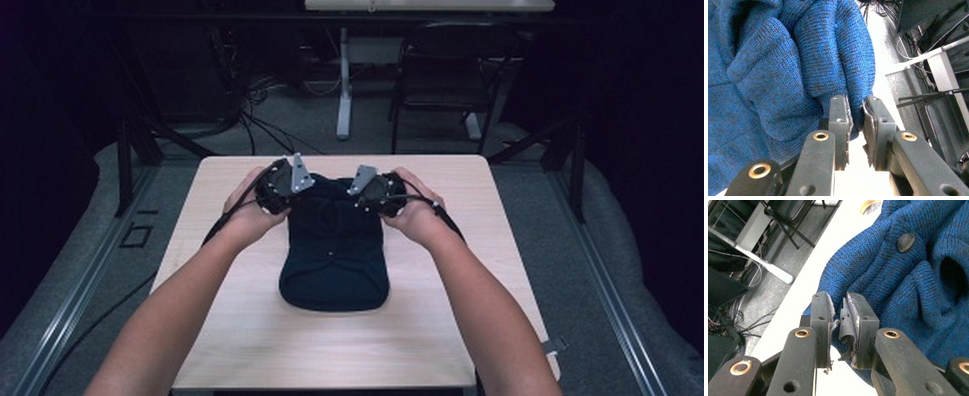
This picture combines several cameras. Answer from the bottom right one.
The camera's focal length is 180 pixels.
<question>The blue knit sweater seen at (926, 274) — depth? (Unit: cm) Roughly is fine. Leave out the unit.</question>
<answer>11</answer>
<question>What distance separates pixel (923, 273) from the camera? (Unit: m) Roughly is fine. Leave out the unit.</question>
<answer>0.11</answer>
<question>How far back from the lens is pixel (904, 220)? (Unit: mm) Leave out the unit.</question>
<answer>125</answer>
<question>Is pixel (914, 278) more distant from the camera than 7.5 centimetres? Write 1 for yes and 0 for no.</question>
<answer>1</answer>
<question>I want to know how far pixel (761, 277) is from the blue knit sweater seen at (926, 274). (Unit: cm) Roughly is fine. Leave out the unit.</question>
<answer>173</answer>
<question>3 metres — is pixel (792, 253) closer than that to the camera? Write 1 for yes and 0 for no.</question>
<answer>1</answer>
